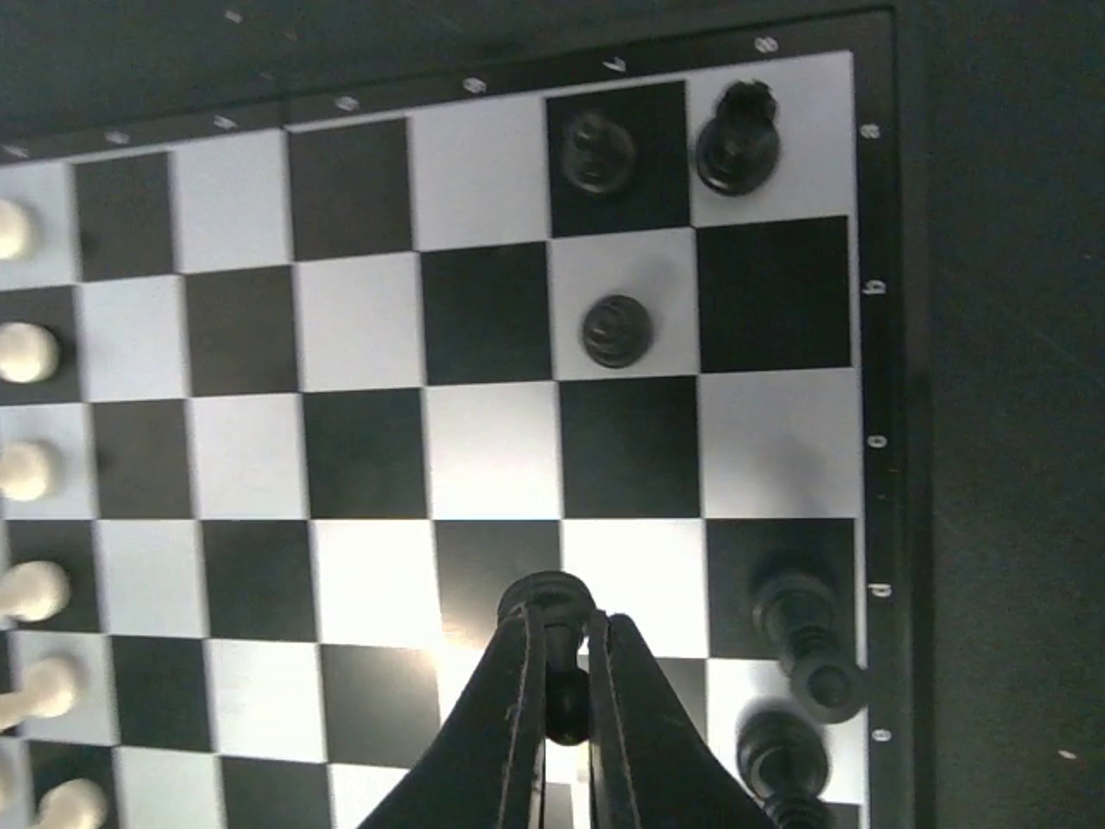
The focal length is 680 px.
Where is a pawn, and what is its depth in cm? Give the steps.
Location: (37, 586)
Edge pixels: (35, 562), (35, 620)
Size in pixels = 620 - 562 = 58 px
True size ≈ 1.6 cm
Depth = focal length · true size / size in pixels = 680 · 1.6 / 58 = 18.8 cm
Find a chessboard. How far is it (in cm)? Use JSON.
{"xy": [328, 413], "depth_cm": 16.4}
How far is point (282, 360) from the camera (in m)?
0.166
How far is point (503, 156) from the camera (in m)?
0.151
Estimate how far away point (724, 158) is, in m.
0.136
